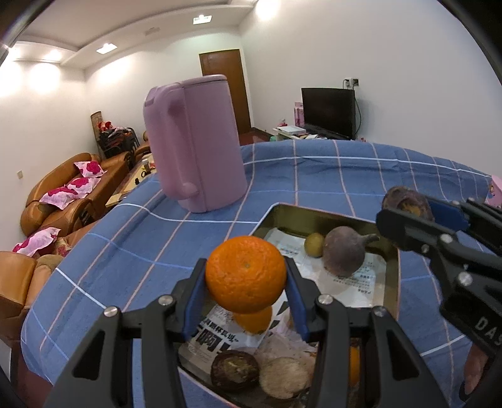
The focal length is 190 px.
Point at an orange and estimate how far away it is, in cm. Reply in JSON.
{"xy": [246, 269], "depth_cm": 9.3}
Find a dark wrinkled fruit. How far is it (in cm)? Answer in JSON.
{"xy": [344, 252], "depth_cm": 16.1}
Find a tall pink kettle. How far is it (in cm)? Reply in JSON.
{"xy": [189, 116], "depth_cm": 23.1}
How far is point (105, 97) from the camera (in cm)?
269.0
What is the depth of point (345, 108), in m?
1.276
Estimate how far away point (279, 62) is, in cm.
213.3
